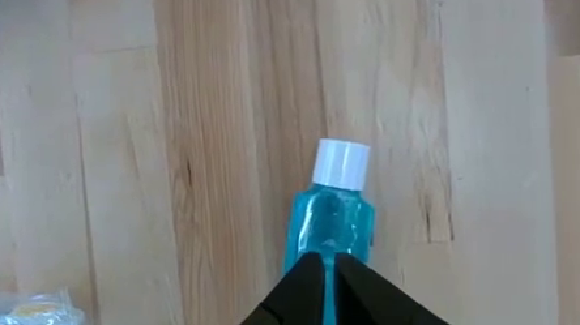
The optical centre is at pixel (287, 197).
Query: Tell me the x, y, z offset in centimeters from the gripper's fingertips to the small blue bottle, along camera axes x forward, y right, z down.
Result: (7.0, 0.9, -0.9)
